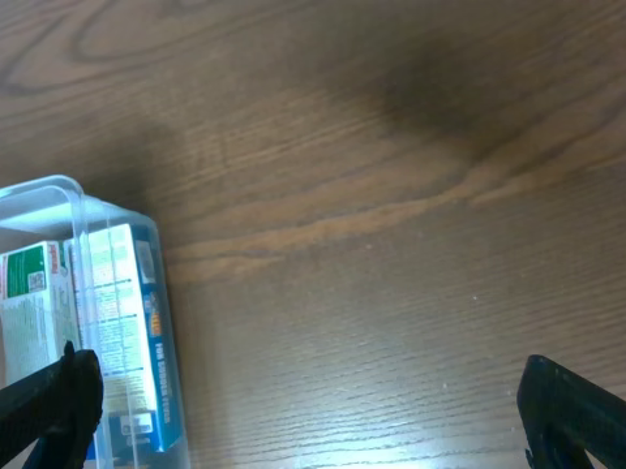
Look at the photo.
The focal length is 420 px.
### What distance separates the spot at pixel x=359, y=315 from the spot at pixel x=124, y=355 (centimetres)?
17.5cm

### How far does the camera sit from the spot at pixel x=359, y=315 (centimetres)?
30.3cm

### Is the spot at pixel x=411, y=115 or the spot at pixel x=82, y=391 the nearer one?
the spot at pixel x=82, y=391

